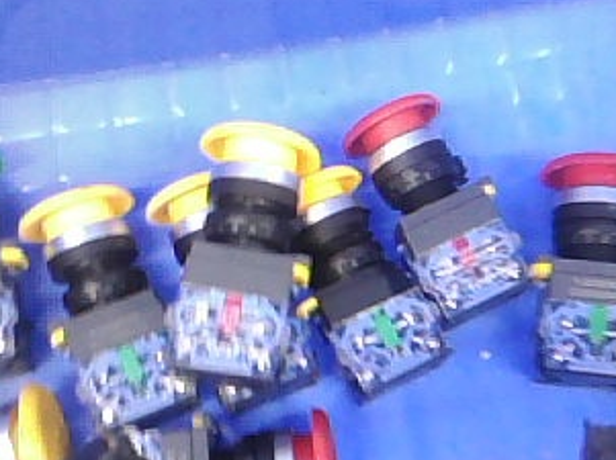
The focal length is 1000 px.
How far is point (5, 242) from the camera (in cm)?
32.8
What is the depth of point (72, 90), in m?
0.37
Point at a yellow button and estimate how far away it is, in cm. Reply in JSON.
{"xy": [105, 201], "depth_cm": 33.3}
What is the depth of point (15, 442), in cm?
30.3
